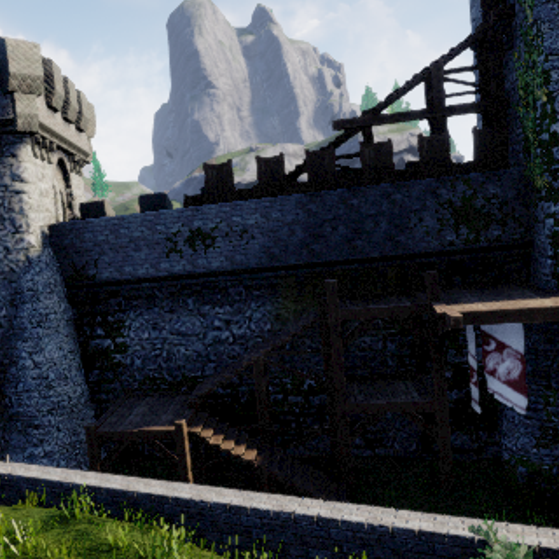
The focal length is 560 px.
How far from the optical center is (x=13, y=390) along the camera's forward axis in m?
20.0

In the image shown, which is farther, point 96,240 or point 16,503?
point 96,240

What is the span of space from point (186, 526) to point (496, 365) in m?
10.6

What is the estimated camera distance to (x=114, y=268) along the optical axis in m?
21.6

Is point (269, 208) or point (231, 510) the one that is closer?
point (231, 510)

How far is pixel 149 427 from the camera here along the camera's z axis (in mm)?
17367

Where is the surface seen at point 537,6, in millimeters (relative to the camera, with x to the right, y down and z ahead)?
(7583, -8312, 18396)

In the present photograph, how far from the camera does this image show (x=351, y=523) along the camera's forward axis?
29.2 feet

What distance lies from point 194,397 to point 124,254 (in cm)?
645

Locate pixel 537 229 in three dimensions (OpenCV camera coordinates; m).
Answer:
(8.31, -1.67, 20.25)

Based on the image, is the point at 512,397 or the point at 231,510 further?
the point at 512,397

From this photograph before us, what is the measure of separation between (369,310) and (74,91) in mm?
16849

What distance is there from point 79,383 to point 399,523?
1544cm

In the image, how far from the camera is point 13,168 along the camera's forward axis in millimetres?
19687

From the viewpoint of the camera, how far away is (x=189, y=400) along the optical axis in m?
19.2

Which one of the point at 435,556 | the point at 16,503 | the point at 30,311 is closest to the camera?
the point at 435,556

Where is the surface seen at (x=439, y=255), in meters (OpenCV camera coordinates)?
(5.49, -0.86, 21.24)

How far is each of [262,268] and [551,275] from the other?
935cm

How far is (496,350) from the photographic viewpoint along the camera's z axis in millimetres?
16838

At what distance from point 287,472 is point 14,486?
8.97 m

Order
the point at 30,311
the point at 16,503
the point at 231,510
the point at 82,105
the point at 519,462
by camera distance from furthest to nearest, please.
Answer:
the point at 82,105, the point at 30,311, the point at 519,462, the point at 16,503, the point at 231,510

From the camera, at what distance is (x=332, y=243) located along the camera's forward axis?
21214 mm

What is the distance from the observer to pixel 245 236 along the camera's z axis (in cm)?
2130
